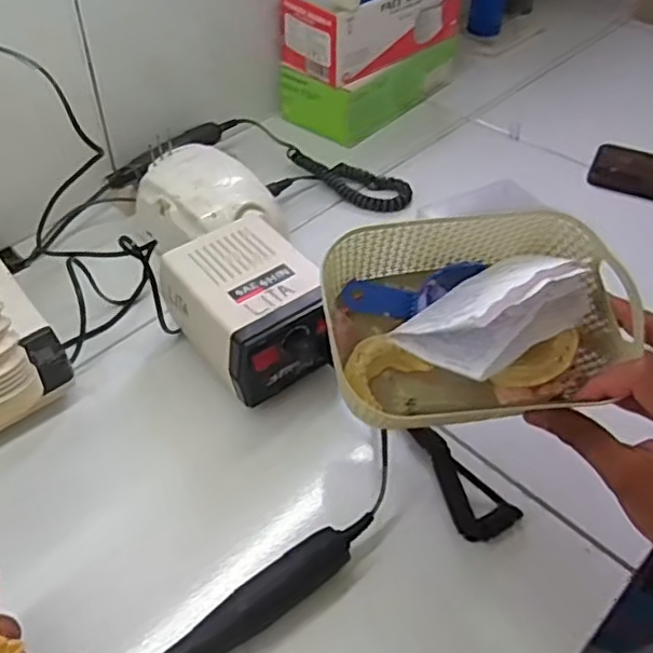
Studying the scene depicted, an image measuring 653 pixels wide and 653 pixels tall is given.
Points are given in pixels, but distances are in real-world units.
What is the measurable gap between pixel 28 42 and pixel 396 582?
0.497 m

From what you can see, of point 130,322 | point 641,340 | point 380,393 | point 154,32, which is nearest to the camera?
point 641,340

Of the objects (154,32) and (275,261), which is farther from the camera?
(154,32)

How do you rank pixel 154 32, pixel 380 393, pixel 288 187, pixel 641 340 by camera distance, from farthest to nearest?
pixel 154 32 → pixel 288 187 → pixel 380 393 → pixel 641 340

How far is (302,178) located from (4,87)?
0.307m

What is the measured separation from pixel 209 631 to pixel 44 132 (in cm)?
43.1

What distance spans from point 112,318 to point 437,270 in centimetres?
30.3

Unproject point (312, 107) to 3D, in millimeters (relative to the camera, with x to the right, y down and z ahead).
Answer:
(-17, -260, 772)

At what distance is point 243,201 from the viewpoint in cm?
60.8

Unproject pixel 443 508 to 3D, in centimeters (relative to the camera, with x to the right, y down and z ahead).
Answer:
(7.7, 12.1, 47.8)

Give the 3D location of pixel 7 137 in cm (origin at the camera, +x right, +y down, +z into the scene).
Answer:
(-28.5, -16.8, 55.8)

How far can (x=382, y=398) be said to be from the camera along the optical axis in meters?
0.455

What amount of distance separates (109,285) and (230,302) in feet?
0.568

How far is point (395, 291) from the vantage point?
0.462 m

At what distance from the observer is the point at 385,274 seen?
466 millimetres

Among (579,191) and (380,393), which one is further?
(579,191)

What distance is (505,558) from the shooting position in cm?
47.0

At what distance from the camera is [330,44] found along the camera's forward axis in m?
0.709

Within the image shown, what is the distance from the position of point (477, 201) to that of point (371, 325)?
29.2 cm

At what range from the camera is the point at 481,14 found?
3.213 feet

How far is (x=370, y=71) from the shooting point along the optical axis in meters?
0.755

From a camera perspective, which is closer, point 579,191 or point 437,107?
point 579,191

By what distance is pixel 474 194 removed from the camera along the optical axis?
27.27 inches
